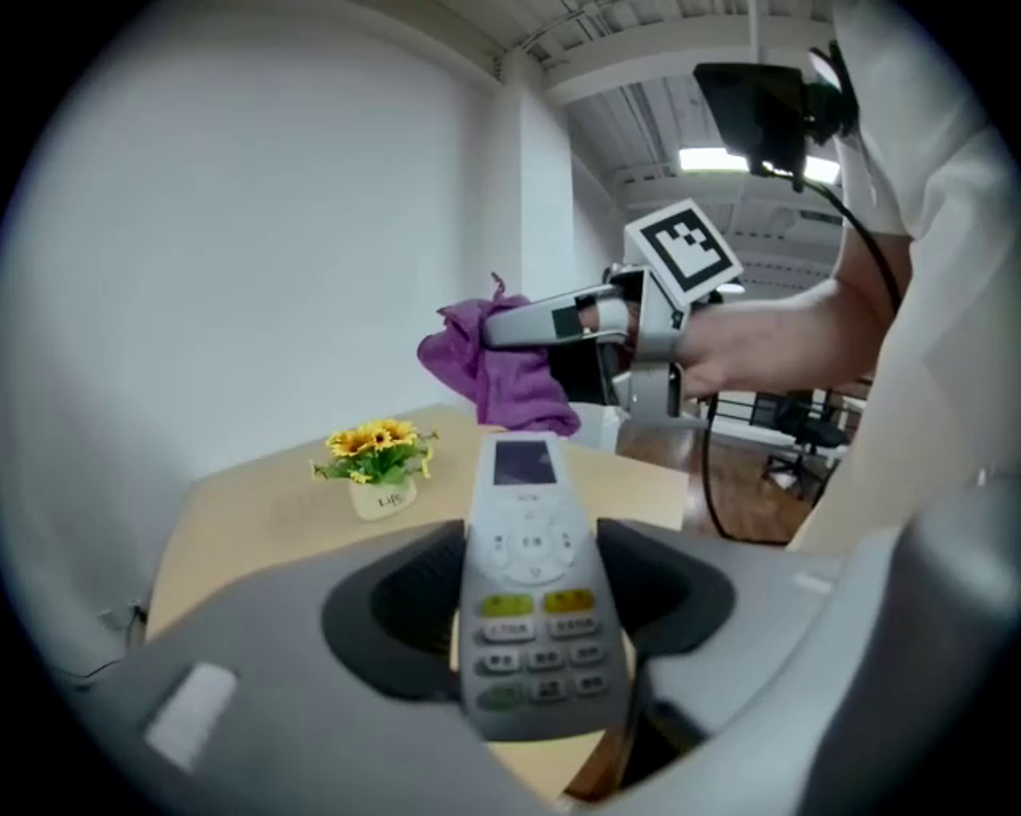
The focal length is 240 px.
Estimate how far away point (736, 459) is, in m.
1.705
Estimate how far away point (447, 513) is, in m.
0.389
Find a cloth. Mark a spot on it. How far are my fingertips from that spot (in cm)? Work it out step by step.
Where the fingertips would meet: at (530, 515), depth ≈ 11.0 cm
Cloth: at (512, 389), depth ≈ 16.9 cm
Ahead = object depth - fingertip depth = 16.9 - 11.0 = 5.9 cm
Right of the fingertips ≈ -0.9 cm
Down from the fingertips ≈ -6.4 cm
Distance = sqrt(ahead^2 + right^2 + down^2) = sqrt(5.9^2 + (-0.9)^2 + (-6.4)^2) = 8.8 cm
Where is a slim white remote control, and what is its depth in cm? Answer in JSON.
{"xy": [533, 513], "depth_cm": 11.0}
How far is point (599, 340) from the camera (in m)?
0.155
